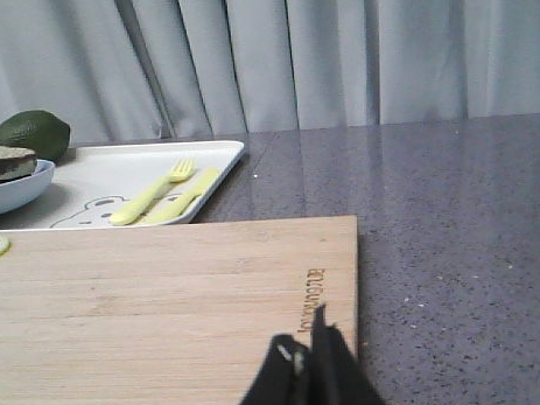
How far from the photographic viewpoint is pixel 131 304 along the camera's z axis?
1.069 feet

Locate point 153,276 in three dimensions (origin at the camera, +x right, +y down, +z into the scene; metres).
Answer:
(-0.072, 0.045, 0.356)

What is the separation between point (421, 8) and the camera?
26.88 inches

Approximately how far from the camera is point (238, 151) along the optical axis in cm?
63.3

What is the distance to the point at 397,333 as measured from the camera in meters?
0.30

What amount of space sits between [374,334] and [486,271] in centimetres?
9.7

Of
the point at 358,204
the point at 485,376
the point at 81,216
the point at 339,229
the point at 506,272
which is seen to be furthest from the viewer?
the point at 81,216

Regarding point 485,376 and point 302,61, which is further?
point 302,61

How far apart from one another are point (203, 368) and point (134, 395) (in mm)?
31

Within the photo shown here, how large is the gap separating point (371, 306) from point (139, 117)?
0.56 metres

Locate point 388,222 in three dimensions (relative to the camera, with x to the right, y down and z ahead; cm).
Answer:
(9.2, 1.5, 43.7)

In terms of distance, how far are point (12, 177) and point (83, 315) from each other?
25.5 cm

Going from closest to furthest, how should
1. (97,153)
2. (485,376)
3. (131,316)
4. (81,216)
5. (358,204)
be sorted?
1. (485,376)
2. (131,316)
3. (358,204)
4. (81,216)
5. (97,153)

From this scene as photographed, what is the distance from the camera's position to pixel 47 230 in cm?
45.4

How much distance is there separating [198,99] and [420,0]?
0.31 metres

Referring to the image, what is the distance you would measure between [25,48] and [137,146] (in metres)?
0.22

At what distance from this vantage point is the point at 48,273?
1.231ft

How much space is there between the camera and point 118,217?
19.12 inches

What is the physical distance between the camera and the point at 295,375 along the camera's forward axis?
0.09 m

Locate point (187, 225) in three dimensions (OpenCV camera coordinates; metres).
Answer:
(-0.061, 0.017, 0.427)

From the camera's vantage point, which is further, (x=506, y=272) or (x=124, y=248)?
(x=124, y=248)

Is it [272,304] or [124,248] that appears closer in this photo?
[272,304]

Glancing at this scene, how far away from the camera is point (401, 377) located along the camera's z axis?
262mm
